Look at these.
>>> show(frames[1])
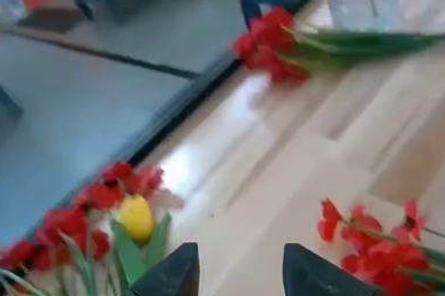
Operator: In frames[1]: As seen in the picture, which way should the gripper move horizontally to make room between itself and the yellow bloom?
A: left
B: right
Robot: B
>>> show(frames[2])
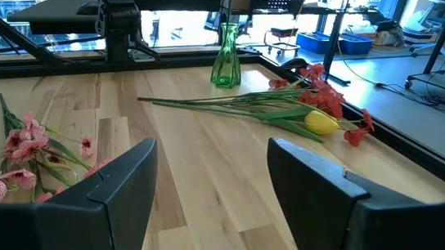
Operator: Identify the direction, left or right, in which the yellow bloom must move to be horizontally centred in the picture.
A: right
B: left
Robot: B
